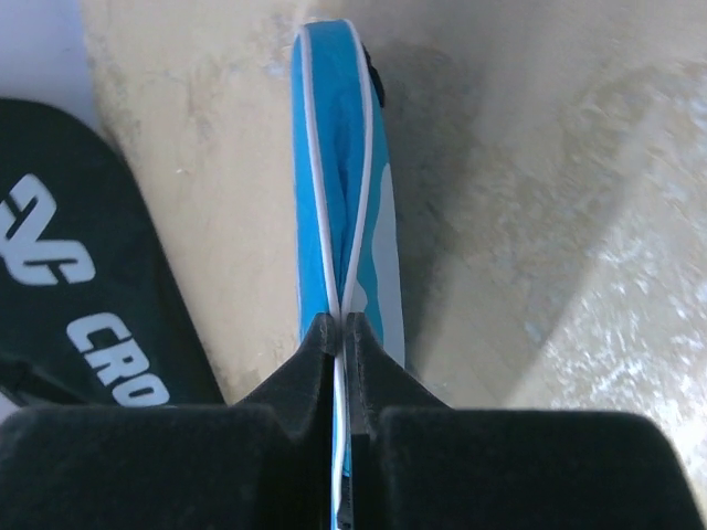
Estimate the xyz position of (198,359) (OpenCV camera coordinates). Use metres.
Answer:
(-0.187, 0.114, 0.573)

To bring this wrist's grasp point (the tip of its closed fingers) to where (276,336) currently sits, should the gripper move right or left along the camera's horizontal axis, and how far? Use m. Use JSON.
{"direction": "left", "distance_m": 0.074}

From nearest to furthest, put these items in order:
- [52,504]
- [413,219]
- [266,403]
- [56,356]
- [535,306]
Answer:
[52,504] → [266,403] → [535,306] → [413,219] → [56,356]

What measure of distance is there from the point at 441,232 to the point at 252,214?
18.4 cm

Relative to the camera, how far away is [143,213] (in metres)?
0.52

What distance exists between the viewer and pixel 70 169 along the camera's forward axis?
467 mm

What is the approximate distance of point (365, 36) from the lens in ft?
0.98

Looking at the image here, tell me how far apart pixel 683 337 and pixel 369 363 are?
0.24 metres

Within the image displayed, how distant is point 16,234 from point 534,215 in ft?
1.47

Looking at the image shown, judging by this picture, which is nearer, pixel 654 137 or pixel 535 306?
pixel 654 137

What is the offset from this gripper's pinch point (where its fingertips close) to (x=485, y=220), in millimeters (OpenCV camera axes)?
(86, -46, 151)

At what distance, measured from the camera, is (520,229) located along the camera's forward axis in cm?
28.9

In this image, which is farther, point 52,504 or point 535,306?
point 535,306

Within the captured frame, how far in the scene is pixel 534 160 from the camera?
26.9 centimetres

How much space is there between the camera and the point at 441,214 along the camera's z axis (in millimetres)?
318

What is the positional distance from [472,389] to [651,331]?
134 millimetres

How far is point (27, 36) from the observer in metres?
0.44

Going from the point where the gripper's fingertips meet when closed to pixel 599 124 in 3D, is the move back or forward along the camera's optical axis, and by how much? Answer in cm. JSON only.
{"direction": "forward", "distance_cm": 9.4}

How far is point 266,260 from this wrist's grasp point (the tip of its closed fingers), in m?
0.30

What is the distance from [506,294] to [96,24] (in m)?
0.44

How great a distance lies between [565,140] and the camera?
0.26 meters

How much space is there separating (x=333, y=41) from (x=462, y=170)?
0.475 feet

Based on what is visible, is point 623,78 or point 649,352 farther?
point 649,352

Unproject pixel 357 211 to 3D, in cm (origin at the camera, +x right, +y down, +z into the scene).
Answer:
(0.1, -1.7, 15.1)

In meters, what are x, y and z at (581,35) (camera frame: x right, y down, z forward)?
(0.110, -0.110, 0.232)

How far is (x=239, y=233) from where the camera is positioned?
452 mm

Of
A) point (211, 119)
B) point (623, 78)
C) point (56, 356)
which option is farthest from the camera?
point (56, 356)
